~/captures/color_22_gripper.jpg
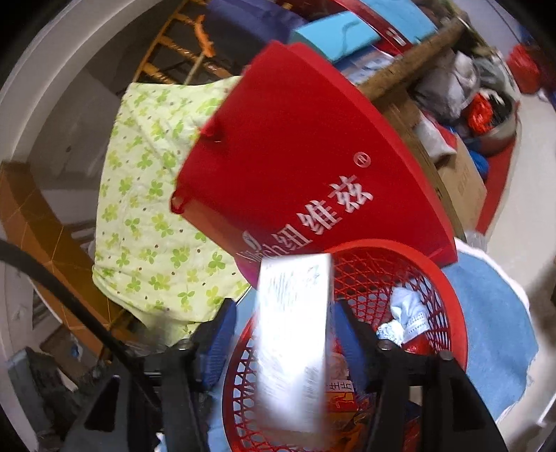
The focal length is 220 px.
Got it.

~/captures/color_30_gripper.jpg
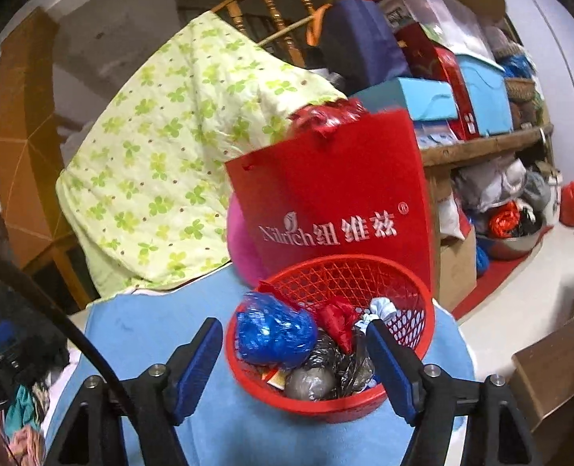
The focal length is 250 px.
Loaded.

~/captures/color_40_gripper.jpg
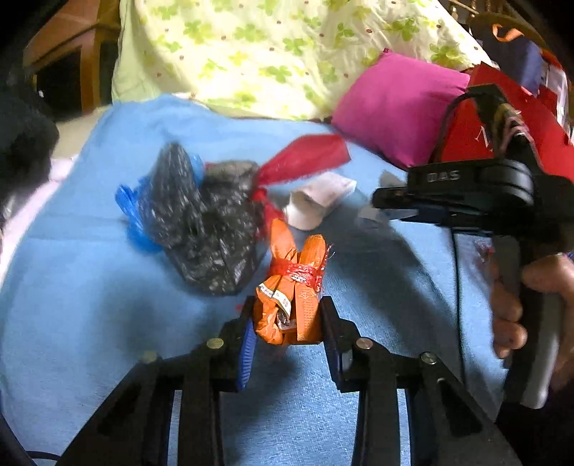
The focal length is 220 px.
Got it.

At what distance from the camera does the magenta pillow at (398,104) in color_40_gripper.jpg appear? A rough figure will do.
38 centimetres
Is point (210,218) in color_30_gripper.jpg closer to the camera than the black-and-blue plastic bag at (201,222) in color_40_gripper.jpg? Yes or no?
no
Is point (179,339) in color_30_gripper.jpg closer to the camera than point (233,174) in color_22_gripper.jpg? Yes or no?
no
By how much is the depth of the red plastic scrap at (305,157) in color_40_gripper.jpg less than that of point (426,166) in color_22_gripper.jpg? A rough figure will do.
24 centimetres
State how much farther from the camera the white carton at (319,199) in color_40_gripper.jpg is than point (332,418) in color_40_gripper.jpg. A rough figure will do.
12 centimetres
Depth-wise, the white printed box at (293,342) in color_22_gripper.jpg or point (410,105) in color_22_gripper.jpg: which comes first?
the white printed box at (293,342) in color_22_gripper.jpg
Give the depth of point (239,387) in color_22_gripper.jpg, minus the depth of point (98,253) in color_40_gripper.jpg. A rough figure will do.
3 centimetres
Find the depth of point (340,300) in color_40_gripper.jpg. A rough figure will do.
17 centimetres
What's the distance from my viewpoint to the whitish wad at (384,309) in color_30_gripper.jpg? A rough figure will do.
28 centimetres
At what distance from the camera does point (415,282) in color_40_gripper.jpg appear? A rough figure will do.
20 centimetres
